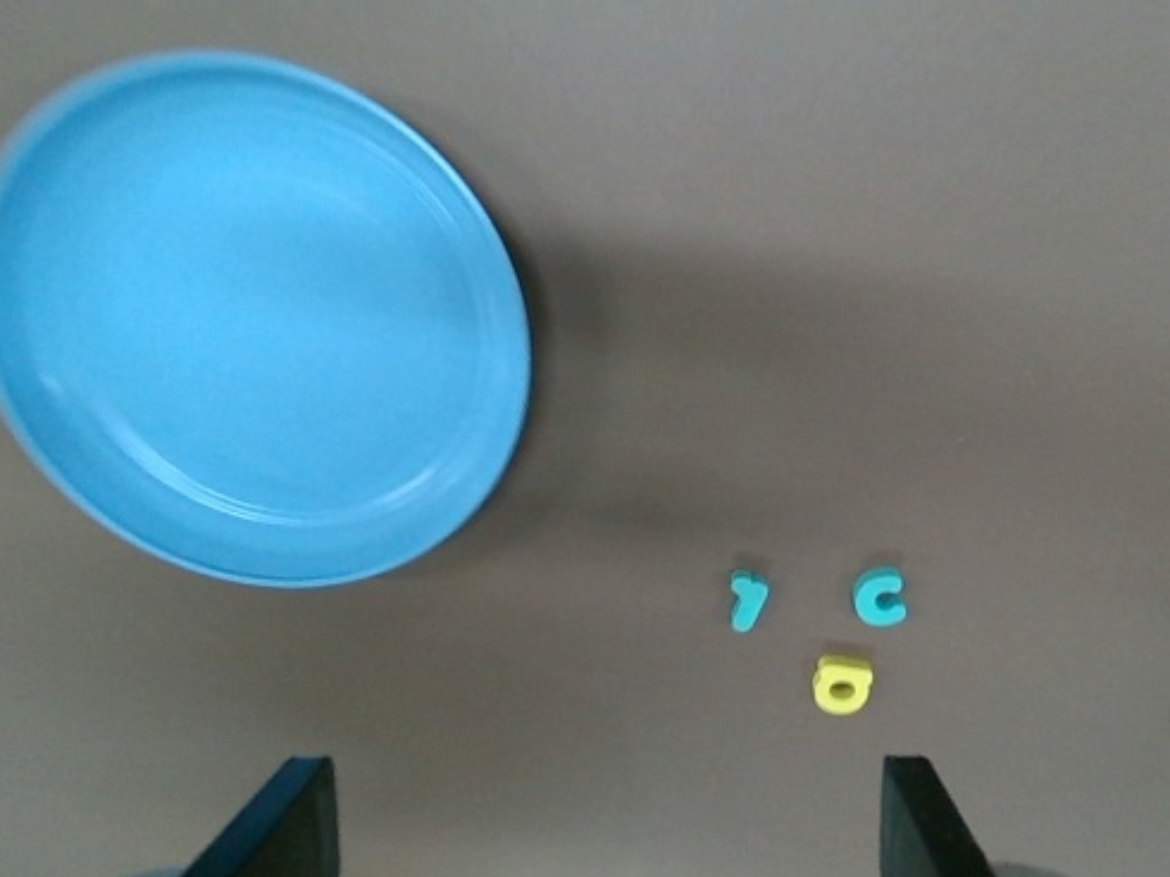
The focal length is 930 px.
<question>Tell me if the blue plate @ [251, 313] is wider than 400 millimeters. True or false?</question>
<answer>false</answer>
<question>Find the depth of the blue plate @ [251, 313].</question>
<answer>35.0 centimeters</answer>
